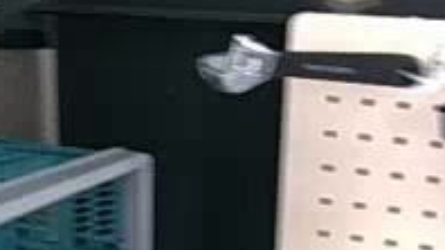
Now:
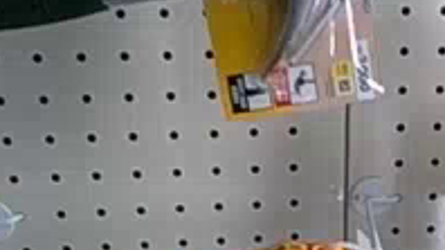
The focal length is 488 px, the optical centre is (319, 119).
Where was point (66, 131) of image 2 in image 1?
out of view
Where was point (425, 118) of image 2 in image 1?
out of view
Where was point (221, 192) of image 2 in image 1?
out of view
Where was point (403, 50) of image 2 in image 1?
out of view
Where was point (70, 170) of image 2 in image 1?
out of view
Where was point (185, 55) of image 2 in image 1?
out of view
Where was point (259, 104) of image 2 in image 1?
out of view
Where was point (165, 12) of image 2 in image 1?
out of view
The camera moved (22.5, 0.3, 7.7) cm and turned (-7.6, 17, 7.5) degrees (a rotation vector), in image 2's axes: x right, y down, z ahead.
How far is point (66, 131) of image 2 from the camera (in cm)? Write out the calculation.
In image 1: out of view, so can't triangulate
Estimated depth ≈ 34.7 cm
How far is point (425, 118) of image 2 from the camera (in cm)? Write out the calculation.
In image 1: out of view, so can't triangulate
Estimated depth ≈ 37.7 cm
